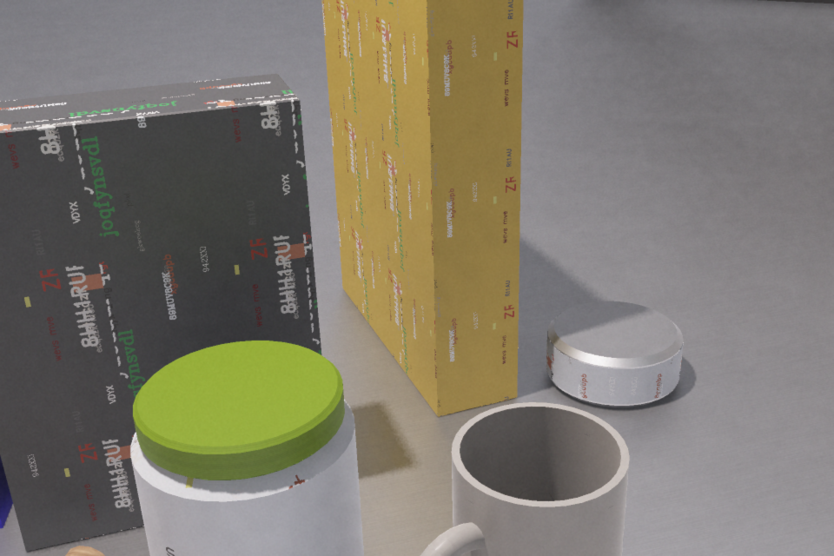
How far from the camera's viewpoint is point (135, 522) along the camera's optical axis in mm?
490

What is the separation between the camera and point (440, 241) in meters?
0.53

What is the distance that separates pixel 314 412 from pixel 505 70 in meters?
0.23

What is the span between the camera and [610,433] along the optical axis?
0.36 meters

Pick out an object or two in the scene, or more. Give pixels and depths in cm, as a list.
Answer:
- can (614,354): 57.1 cm

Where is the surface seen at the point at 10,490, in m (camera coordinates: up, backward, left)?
(-0.104, -0.461, 0.199)

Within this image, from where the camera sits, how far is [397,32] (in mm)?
520

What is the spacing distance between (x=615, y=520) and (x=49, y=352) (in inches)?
10.56

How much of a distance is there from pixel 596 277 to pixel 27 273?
1.500 ft

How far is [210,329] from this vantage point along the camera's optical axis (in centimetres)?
46.0

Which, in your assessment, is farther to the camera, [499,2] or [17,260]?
[499,2]

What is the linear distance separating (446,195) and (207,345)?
15.3 centimetres

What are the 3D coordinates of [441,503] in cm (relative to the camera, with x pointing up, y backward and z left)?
(-12.0, -50.3, -1.3)

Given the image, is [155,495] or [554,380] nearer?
[155,495]

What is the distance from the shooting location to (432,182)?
51.2cm

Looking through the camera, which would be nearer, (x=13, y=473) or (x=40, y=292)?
(x=40, y=292)

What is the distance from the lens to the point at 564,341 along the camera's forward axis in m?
0.59

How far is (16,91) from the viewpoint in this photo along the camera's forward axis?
139.1 centimetres
